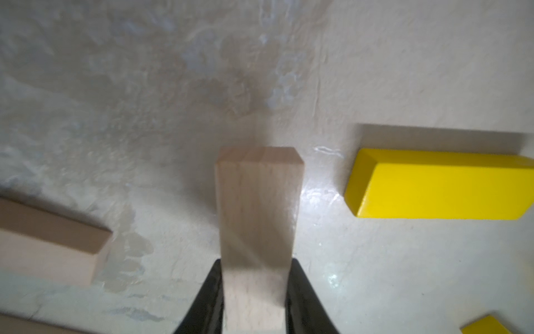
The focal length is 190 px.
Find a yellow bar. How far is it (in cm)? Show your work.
Pixel: (401, 183)
Opposite edges: (438, 218), (440, 152)
Apparent size = sqrt((440 - 438)^2 + (218 - 152)^2) = 66 px
Physical size: about 3.1 cm
Distance = focal length * physical size / apparent size = 190 * 3.1 / 66 = 8.9 cm
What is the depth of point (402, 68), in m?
0.07
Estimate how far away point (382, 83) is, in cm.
7.6
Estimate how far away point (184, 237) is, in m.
0.11
